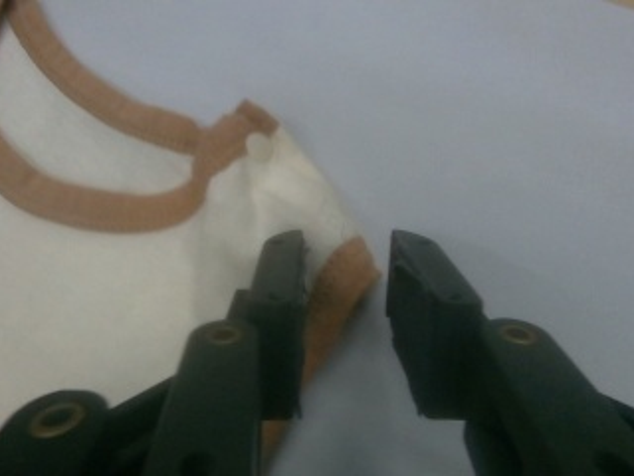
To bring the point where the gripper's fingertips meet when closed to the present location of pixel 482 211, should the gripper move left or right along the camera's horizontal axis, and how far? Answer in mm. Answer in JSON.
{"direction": "right", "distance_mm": 44}

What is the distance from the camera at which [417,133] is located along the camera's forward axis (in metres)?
0.14

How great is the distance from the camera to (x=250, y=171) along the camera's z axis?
12.3 cm

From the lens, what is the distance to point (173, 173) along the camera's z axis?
0.13m

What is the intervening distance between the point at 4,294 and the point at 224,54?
4.02 inches

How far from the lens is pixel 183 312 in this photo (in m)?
0.11

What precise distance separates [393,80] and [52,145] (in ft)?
0.37

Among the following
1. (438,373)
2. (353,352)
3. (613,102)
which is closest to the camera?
(438,373)

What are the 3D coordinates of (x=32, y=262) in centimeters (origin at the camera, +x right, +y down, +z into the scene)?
(-7.5, 0.7, 11.2)

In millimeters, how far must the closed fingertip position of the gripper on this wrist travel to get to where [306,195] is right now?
20

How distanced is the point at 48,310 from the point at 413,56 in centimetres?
13.9

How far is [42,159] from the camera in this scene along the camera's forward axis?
0.13 m

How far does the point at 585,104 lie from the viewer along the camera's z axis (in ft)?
0.48

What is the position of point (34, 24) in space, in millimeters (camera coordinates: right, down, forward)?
(-103, -78, 153)

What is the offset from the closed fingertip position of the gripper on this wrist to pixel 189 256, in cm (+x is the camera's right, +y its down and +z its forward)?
(-4.1, -0.2, 0.3)

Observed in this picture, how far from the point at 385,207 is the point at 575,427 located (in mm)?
88

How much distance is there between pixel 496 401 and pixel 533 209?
0.09 metres

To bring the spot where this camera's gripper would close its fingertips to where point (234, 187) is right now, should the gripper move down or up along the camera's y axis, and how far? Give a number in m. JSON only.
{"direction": "up", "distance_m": 0.021}

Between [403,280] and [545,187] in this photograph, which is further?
[545,187]

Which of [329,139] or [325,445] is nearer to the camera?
[325,445]

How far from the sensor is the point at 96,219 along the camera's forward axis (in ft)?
0.38

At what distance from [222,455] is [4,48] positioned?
0.17m

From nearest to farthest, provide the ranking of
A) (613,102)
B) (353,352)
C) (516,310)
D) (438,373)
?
(438,373) < (353,352) < (516,310) < (613,102)

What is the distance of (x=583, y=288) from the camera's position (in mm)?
124

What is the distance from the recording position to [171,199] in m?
0.12

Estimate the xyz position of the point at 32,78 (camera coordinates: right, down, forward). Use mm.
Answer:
(-96, -54, 142)

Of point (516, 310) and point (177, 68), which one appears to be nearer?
point (516, 310)
